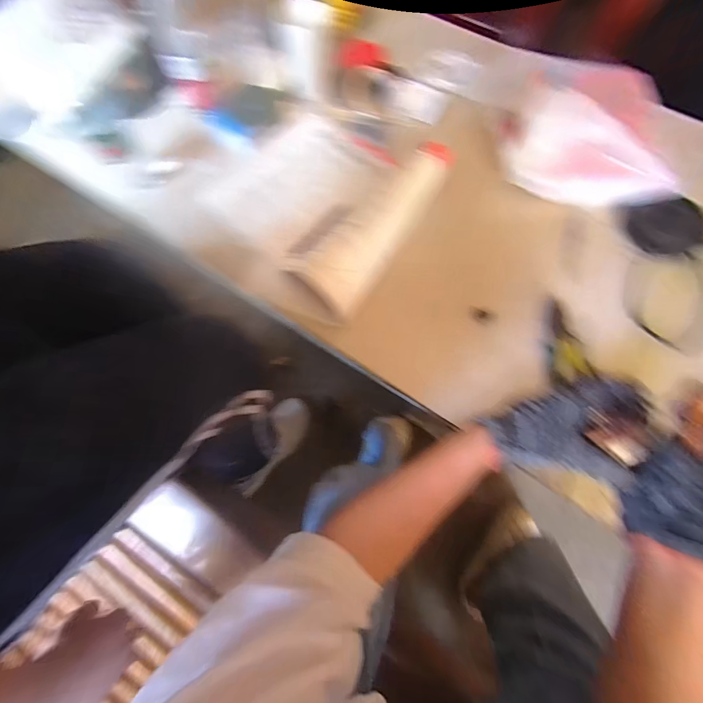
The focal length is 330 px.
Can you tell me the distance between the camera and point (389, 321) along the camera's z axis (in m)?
0.530

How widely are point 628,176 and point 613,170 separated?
0.082ft

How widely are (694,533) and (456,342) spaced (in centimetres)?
31.6

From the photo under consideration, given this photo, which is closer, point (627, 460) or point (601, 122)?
point (627, 460)

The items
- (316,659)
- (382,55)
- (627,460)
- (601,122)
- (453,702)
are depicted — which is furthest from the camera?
(382,55)

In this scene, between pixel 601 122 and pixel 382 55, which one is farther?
pixel 382 55

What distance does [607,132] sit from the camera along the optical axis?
52.3 centimetres

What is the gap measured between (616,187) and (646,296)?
0.658 feet

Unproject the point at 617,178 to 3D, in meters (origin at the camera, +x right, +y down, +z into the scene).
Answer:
(0.442, -0.287, 0.545)

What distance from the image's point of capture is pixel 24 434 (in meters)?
0.273

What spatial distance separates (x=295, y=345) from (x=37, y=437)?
621 mm

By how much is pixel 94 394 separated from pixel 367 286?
35.1 cm

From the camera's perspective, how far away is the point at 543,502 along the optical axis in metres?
0.789

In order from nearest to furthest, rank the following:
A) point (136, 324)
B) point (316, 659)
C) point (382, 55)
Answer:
1. point (316, 659)
2. point (136, 324)
3. point (382, 55)

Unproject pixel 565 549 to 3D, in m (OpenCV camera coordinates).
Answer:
(0.483, 0.446, 0.743)

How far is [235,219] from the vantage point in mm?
577

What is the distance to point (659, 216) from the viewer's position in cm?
54.0

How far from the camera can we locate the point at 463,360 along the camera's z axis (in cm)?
50.3

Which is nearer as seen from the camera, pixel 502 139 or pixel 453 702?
pixel 453 702

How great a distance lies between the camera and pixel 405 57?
2.088 ft

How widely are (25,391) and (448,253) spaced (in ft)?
1.850

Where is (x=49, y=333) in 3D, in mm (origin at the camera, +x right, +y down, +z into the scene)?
(-261, -16, 284)

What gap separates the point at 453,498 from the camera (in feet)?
1.059
